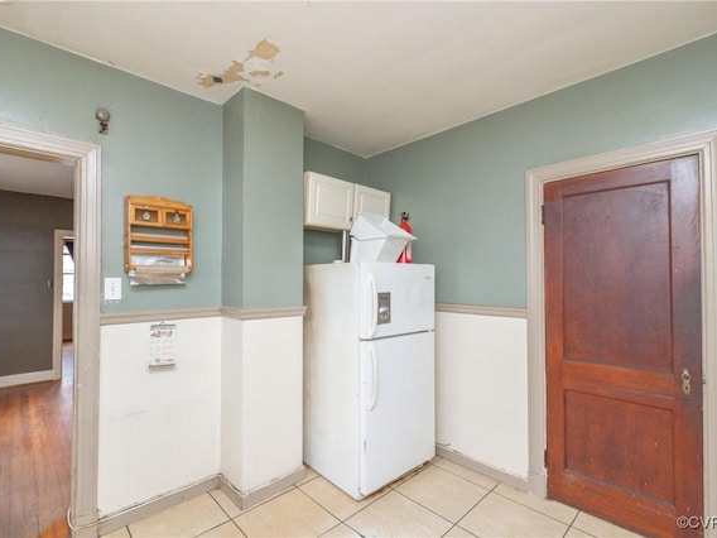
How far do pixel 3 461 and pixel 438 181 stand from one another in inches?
155

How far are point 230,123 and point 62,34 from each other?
2.90 ft

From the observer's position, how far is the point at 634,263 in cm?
200

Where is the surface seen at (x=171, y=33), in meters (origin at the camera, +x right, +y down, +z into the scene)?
(-0.92, -1.15, 1.75)

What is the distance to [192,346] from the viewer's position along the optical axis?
2.26 meters

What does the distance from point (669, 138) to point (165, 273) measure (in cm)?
282

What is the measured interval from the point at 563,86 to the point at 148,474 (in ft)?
11.2

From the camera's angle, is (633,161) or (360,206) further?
(360,206)

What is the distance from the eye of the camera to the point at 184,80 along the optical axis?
7.05 feet

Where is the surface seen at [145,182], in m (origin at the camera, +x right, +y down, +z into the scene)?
(-1.26, -0.51, 2.11)

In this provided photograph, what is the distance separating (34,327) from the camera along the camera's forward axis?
4.74 m

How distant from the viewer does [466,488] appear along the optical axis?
2402mm

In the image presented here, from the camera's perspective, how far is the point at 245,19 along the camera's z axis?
5.44ft

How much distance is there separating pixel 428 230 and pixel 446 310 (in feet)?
2.18

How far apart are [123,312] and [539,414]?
2.59 meters

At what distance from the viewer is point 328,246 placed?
10.4ft

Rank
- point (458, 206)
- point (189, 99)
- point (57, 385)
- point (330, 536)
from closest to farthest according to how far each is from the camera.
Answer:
point (330, 536) < point (189, 99) < point (458, 206) < point (57, 385)

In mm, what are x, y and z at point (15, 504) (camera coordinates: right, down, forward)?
(-2075, 1425, 2147)

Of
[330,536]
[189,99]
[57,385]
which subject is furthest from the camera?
[57,385]

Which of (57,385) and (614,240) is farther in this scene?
(57,385)

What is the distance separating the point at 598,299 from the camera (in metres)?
2.12

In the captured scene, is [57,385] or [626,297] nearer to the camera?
[626,297]

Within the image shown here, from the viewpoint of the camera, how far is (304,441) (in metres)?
2.71
